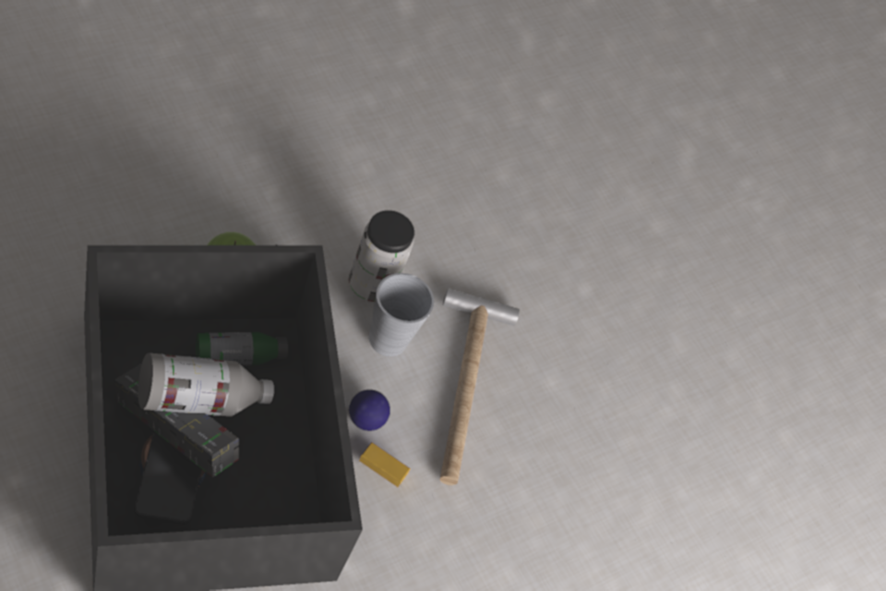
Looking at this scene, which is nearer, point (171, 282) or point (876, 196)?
point (171, 282)

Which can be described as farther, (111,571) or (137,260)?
(137,260)

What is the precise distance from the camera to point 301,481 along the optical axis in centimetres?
175.8

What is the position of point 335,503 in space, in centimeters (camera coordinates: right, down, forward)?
(-13.3, 25.7, 165.1)

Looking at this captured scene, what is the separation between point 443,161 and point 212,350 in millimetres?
537

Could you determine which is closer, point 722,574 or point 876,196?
point 722,574

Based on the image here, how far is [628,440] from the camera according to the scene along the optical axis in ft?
6.299

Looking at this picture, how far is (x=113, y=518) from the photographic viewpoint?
5.476 ft

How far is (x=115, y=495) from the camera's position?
5.530 ft

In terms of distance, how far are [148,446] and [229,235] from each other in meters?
0.326

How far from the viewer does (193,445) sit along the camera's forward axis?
1.640 meters

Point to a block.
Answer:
(384,464)

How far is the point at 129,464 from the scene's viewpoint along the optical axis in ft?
5.616

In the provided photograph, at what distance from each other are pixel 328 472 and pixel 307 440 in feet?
0.365

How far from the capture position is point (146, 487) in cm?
164.3

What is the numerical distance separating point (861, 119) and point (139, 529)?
1481mm

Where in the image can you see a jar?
(381, 252)

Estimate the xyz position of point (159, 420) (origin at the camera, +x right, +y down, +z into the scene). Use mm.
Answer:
(-355, 156, 1671)

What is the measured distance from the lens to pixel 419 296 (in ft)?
6.098
